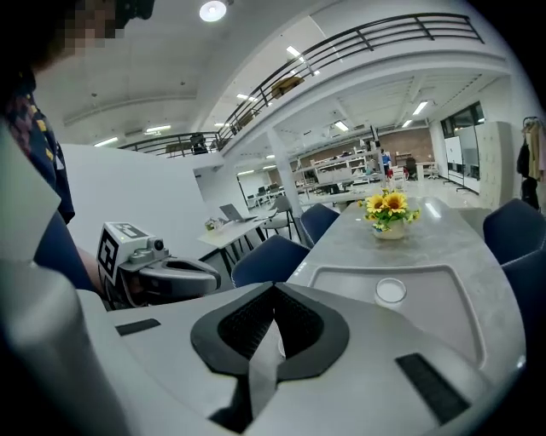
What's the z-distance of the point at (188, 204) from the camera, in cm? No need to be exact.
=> 230
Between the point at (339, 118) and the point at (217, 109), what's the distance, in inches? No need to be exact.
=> 217
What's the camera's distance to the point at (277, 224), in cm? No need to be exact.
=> 201
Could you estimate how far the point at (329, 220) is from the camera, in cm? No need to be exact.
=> 84
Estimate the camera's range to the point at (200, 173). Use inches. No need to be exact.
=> 179
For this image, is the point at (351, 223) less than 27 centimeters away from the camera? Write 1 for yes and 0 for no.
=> 0
